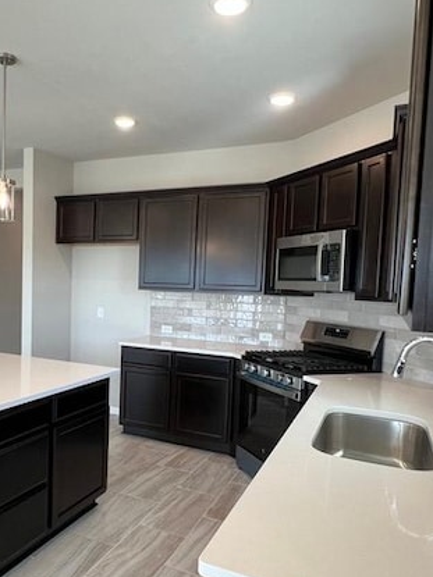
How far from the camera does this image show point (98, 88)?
3255 mm

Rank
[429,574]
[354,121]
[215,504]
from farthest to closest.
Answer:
1. [354,121]
2. [215,504]
3. [429,574]

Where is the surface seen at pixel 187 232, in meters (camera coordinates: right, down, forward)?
(-0.31, -0.50, 4.56)

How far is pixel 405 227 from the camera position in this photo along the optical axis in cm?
96

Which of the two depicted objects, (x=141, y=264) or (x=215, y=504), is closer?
(x=215, y=504)

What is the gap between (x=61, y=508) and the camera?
2.56 m

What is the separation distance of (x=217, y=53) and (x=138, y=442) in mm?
3171

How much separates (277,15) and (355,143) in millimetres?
1687

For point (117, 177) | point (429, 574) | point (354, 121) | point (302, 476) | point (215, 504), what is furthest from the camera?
point (117, 177)

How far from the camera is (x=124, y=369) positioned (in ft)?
14.4

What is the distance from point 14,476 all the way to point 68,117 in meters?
2.83

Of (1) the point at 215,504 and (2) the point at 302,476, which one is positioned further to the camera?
(1) the point at 215,504

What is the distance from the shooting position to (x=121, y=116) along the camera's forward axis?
382 centimetres

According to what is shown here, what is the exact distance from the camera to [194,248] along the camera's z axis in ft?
14.9

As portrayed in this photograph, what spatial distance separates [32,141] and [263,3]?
2.84 m

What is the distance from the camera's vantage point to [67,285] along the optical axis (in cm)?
524

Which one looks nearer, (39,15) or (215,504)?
(39,15)

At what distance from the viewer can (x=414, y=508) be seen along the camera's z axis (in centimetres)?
131

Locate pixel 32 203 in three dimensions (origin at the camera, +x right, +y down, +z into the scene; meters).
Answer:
(-1.86, -0.84, 4.65)

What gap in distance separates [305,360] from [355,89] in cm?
185

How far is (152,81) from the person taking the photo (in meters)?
3.18

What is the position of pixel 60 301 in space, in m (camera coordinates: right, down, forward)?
(-1.74, 0.15, 5.10)

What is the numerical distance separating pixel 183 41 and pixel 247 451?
2.83m
